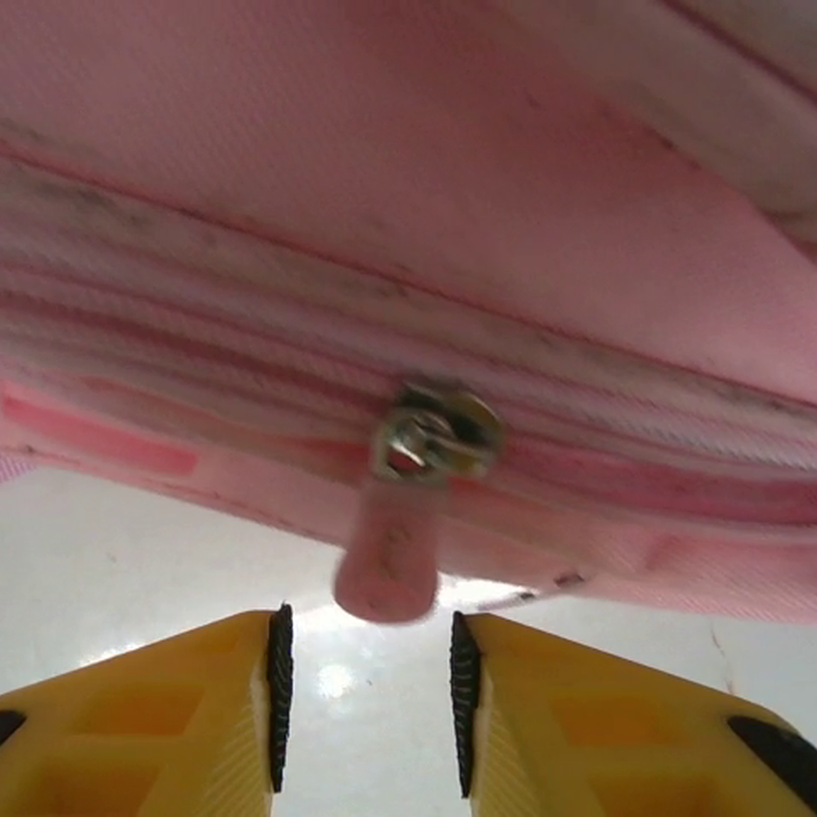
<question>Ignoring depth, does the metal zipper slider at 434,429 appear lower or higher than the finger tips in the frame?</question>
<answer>higher</answer>
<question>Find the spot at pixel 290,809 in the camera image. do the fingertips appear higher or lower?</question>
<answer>higher</answer>
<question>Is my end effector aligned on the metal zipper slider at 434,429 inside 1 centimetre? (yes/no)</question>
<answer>no</answer>
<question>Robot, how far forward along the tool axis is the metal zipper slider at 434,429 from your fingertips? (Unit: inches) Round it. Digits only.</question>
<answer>1</answer>
